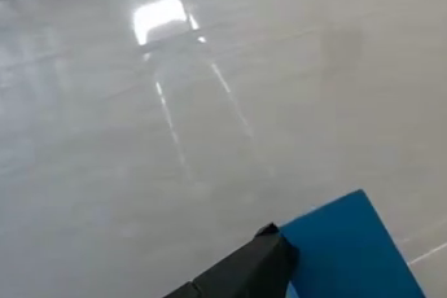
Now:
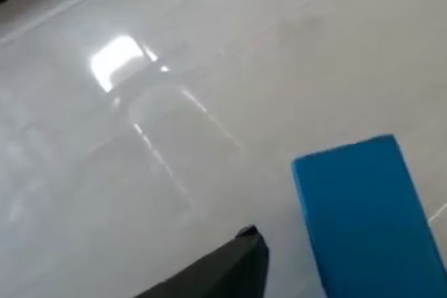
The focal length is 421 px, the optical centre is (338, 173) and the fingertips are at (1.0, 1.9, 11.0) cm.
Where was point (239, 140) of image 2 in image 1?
[252, 132]
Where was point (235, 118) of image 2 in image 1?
[255, 110]
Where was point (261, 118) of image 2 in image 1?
[277, 120]
